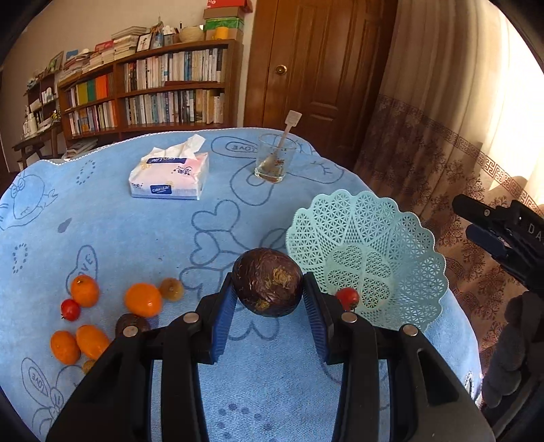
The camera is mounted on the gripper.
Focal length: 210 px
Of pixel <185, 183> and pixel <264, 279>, pixel <264, 279> is higher.
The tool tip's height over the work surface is 10 cm.
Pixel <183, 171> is 4 cm above the work surface.
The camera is 21 cm above the work surface.
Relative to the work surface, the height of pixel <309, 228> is 3 cm.
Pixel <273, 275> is 12 cm above the work surface.
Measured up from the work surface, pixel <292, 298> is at 12 cm.
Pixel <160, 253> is 0 cm above the work surface.
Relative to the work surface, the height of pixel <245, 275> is 12 cm.
